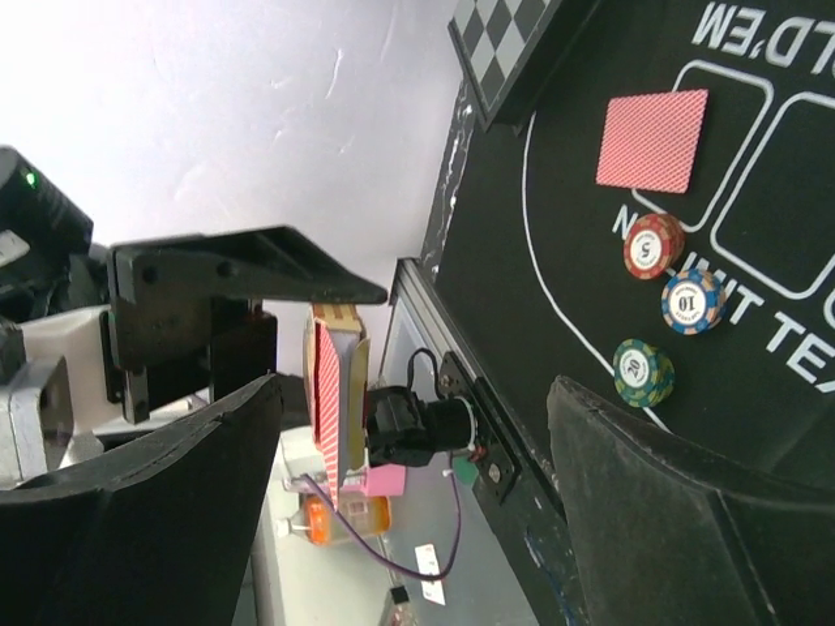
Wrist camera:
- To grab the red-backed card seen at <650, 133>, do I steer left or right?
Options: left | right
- right
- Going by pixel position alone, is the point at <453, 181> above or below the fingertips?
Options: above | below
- above
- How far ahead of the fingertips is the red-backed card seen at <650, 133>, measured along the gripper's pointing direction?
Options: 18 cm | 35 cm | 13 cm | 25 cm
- 25 cm
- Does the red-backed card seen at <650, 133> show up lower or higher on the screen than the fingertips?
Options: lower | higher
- higher
